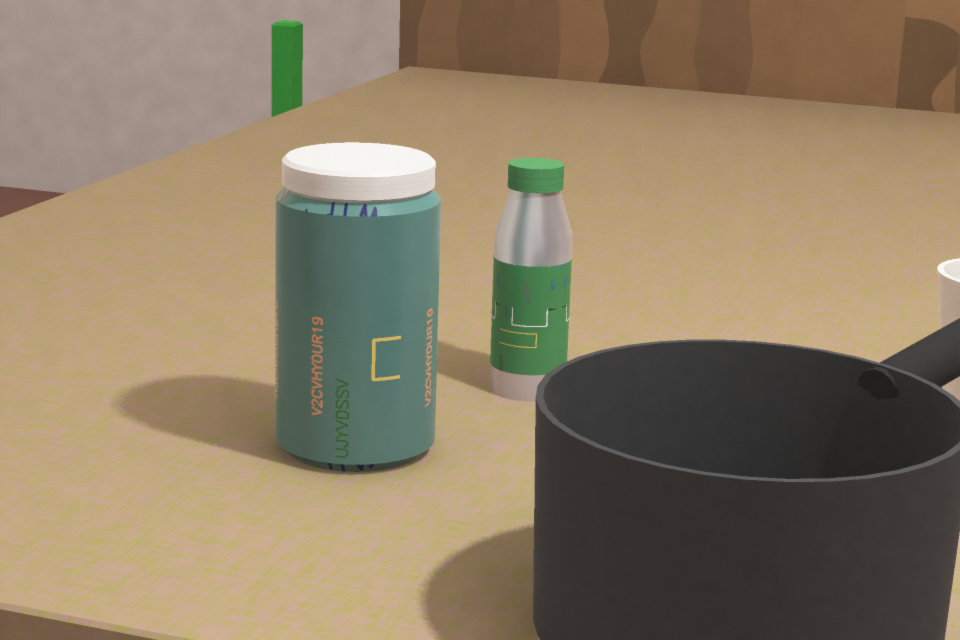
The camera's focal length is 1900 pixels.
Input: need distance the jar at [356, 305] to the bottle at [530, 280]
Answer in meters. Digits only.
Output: 0.148
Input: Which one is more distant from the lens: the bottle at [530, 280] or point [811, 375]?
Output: bottle at [530, 280]
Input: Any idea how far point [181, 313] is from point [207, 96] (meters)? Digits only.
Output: 3.665
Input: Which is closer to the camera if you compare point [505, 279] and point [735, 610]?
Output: point [735, 610]
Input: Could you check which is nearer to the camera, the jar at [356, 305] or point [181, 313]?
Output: jar at [356, 305]
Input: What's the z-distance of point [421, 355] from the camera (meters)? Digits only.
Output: 0.918
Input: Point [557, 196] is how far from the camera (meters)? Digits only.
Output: 1.015
